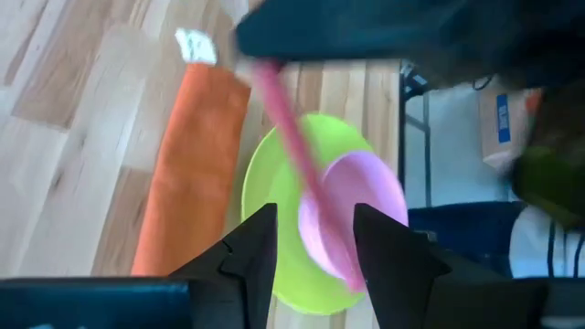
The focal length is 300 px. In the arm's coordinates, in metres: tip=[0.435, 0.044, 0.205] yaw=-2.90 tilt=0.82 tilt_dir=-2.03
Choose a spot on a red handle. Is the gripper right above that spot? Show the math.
Red handle: at (294, 137)
Where the gripper would land: (181, 232)
Offset right in the image ≈ -0.012 m (measured parallel to the ground, though from here the point appears right of the landing spot)
Offset up in the image ≈ 0.030 m
Image right, in the arm's axes = (cos(yaw), sin(yaw)) = (cos(-2.90), sin(-2.90)) = (-0.971, -0.239)
Image up, in the arm's axes = (-sin(yaw), cos(yaw)) = (0.239, -0.971)
Move = offset right * image right + offset up * image up = -0.012 * (-0.971, -0.239) + 0.030 * (0.239, -0.971) = (0.019, -0.026) m
Target = tip + move = (0.435, 0.044) + (0.019, -0.026) = (0.454, 0.018) m
Distance to move = sqrt(0.019^2 + (-0.026)^2) = 0.032 m
Lined up (within 0.02 m)? 0.032 >= 0.02, so no
